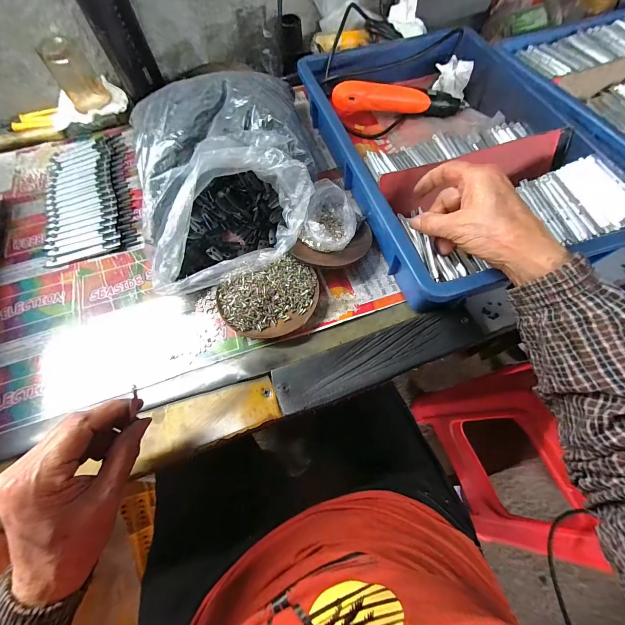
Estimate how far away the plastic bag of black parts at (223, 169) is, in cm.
35.4
